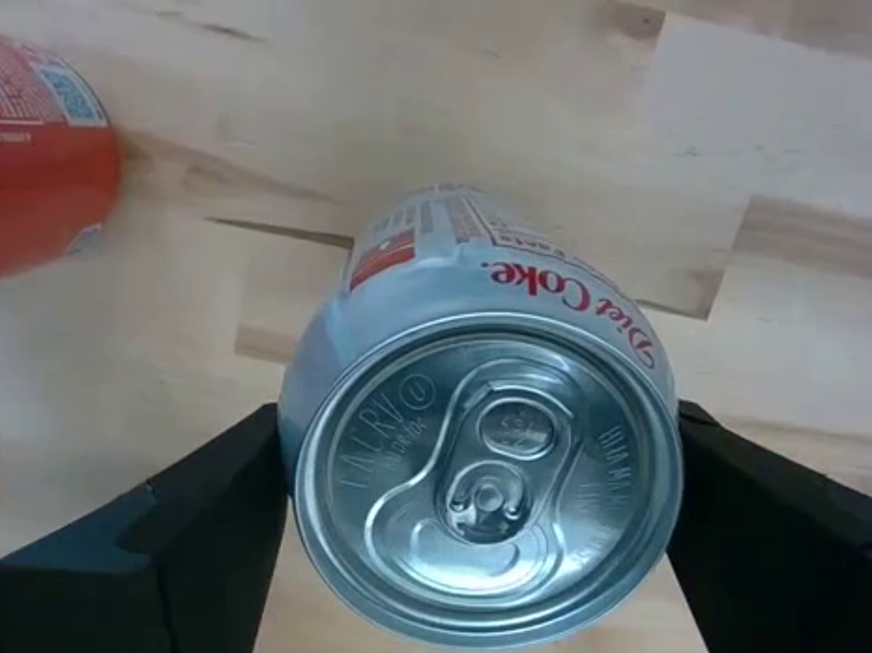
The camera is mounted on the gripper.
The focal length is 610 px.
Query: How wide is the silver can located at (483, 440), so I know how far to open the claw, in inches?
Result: Roughly 2.4 in
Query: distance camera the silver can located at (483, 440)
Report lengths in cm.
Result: Roughly 8.0 cm
